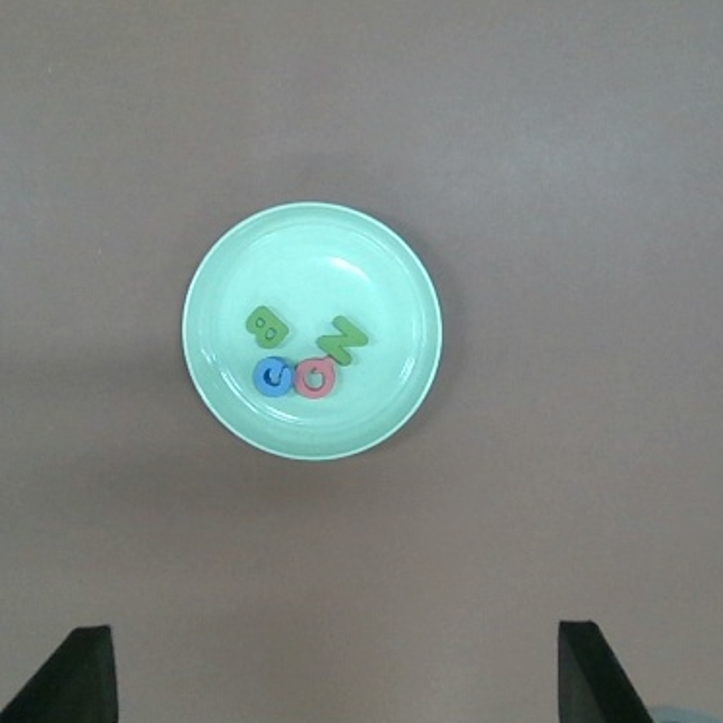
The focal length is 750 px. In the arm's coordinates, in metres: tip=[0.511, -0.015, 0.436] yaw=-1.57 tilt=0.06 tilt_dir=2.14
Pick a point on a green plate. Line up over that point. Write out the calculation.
Green plate: pixel (345, 268)
Going straight down, the gripper lands at: (392, 359)
Error right in the picture: about -0.036 m
Error up in the picture: about 0.072 m
Picture right, in the arm's axes = (cos(yaw), sin(yaw)) = (cos(-1.57), sin(-1.57)) = (0.001, -1.000)
Picture up, in the arm's axes = (-sin(yaw), cos(yaw)) = (1.000, 0.001)
Move = error right * picture right + error up * picture up = -0.036 * (0.001, -1.000) + 0.072 * (1.000, 0.001) = (0.072, 0.036) m
New position = tip + move = (0.511, -0.015) + (0.072, 0.036) = (0.583, 0.021) m
Distance to move = sqrt(0.072^2 + 0.036^2) = 0.080 m
Lined up before moving (within 0.02 m)? 0.080 >= 0.02, so no
